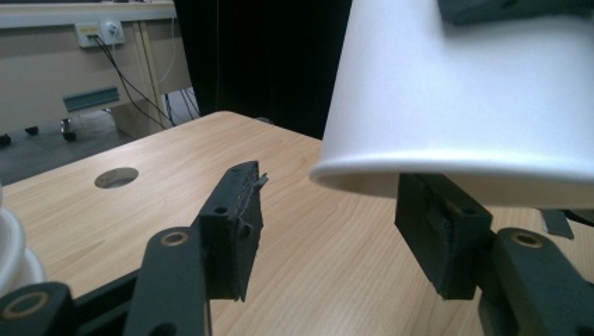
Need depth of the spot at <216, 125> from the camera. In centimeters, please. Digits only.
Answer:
52.7
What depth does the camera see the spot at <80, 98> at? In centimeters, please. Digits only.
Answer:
128.0
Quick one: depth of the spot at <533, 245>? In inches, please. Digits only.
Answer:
2.5
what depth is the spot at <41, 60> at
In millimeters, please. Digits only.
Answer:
1140
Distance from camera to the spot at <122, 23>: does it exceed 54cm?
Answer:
Yep.
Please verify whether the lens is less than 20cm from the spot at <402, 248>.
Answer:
Nope.
